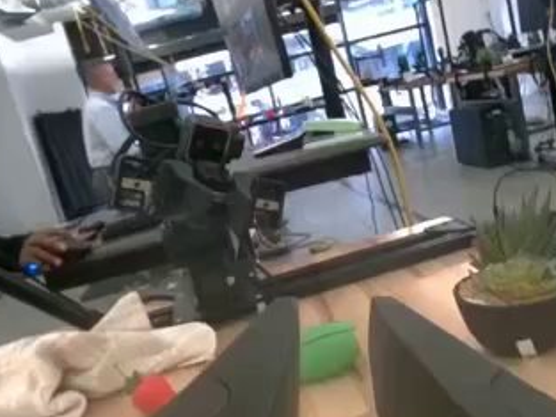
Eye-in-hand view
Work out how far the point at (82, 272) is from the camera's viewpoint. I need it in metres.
1.121 m
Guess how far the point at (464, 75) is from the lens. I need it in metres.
5.162 m
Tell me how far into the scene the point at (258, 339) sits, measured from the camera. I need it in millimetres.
85 mm
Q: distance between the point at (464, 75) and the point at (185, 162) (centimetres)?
500.2 cm
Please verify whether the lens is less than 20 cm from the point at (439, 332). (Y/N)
Y
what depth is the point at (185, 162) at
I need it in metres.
0.631 m
